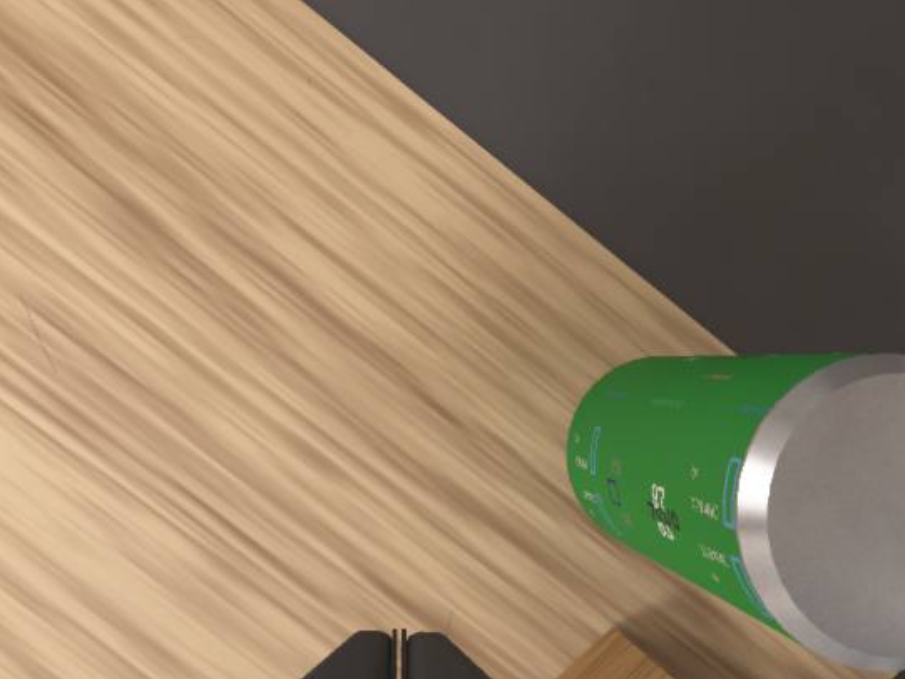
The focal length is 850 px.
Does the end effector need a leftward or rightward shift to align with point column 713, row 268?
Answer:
Right.
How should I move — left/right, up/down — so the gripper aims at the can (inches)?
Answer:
3.2 inches to the right and 1.0 inches up.
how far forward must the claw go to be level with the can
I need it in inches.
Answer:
0.8 inches.
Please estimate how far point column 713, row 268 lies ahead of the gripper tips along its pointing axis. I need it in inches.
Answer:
5.9 inches.
